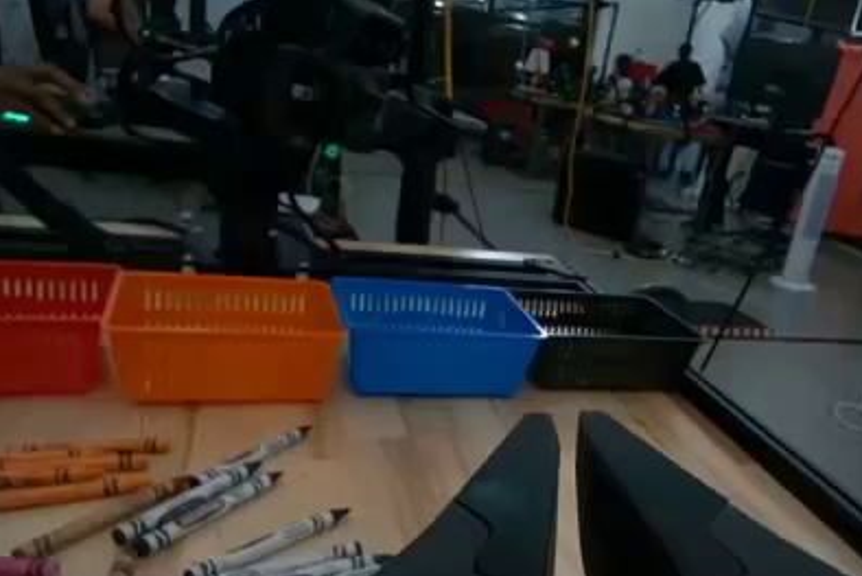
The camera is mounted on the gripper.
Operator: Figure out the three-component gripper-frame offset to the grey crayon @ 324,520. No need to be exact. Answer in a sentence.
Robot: It needs 4 inches to the left, 7 inches down and 9 inches forward.
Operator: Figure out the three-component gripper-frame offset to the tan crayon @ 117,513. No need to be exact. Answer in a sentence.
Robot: It needs 8 inches to the left, 6 inches down and 8 inches forward.
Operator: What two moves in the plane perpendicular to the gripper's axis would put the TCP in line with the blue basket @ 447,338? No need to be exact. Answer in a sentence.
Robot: The sideways and vertical offset from the gripper's axis to the blue basket @ 447,338 is 2 inches to the left and 5 inches down.
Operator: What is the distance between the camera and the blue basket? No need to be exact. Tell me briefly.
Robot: Estimated at 20 inches.
